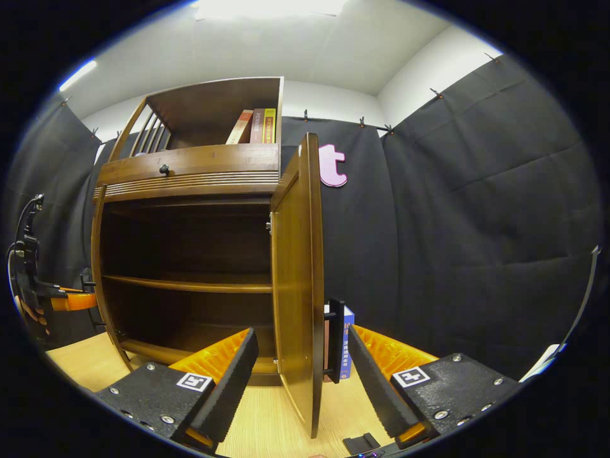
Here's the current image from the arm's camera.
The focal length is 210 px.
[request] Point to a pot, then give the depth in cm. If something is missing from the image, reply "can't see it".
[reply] can't see it
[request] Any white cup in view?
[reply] No
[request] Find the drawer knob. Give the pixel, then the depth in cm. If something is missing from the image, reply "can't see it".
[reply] 164,169, 38.0 centimetres
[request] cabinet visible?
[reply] Yes
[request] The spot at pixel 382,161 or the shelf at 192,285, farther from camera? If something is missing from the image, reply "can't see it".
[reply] That would be the spot at pixel 382,161.
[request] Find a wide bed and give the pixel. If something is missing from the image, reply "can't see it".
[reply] can't see it
